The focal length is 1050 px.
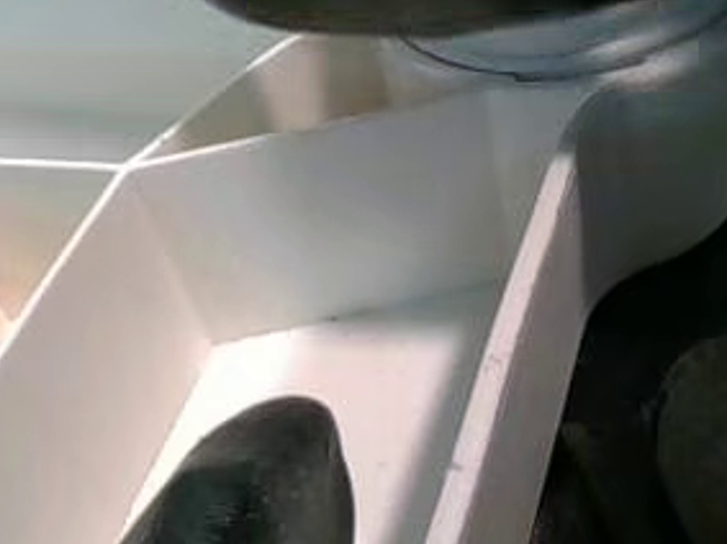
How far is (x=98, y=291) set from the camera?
0.144 m

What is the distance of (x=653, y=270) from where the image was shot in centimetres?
15.4

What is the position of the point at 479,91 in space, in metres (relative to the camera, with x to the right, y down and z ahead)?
(0.015, -0.023, 0.131)

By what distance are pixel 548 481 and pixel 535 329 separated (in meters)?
0.026

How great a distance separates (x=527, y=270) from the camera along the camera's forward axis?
0.364 feet

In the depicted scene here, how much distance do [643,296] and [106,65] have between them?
104 mm

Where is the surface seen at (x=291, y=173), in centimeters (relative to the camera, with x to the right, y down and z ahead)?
(-1.0, -1.4, 14.8)

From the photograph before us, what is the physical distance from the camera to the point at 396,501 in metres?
0.134

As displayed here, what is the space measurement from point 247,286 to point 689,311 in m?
0.066

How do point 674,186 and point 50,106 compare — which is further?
point 50,106

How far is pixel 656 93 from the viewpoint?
126mm

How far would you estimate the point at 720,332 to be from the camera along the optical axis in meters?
0.143

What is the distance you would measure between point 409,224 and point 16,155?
101 mm

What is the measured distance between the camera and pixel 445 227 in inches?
5.99

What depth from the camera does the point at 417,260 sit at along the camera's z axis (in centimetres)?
15.7

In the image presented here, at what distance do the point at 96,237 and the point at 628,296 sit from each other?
7.6 cm

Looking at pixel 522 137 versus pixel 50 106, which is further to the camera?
pixel 50 106

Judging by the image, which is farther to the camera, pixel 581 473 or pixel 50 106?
pixel 50 106

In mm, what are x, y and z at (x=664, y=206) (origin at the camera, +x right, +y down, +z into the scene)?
(44, -9, 148)

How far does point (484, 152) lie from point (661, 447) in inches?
1.87

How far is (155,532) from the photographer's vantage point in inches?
2.89
